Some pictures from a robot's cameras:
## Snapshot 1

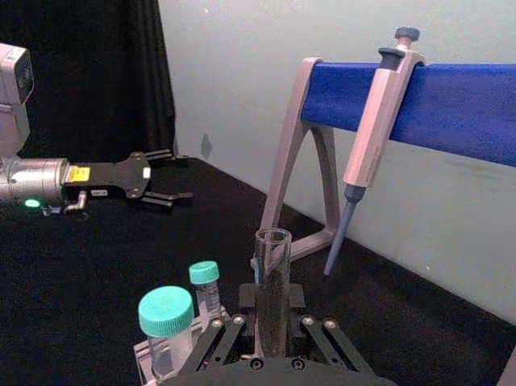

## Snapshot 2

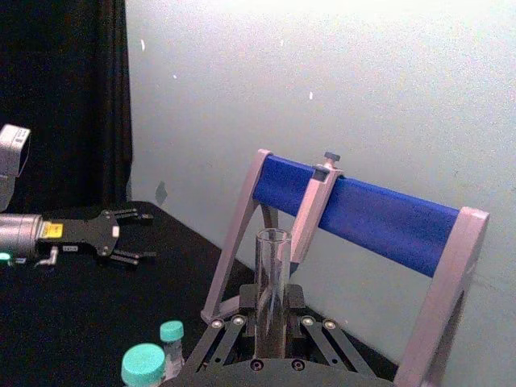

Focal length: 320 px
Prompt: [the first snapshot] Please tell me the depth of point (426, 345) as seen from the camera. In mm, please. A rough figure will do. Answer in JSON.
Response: {"result_mm": 321}

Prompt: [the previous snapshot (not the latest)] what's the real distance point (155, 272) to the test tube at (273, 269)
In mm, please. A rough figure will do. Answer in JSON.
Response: {"result_mm": 339}

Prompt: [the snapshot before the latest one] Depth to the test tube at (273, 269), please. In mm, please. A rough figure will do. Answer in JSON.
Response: {"result_mm": 140}

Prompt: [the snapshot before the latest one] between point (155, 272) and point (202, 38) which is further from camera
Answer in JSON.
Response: {"result": "point (202, 38)"}

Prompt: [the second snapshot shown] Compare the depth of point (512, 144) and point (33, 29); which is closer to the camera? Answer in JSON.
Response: {"result": "point (512, 144)"}

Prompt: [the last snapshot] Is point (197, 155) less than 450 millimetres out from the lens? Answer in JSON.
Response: {"result": false}

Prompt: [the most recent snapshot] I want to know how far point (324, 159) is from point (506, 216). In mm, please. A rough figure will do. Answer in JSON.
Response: {"result_mm": 250}

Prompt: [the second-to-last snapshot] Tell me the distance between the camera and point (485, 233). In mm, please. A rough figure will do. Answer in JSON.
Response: {"result_mm": 354}

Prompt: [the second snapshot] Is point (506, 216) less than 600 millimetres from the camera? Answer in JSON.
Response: {"result": true}

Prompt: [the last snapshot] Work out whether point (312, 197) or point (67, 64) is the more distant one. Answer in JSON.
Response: {"result": "point (67, 64)"}

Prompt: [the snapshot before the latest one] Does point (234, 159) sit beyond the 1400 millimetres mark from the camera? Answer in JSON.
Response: {"result": false}

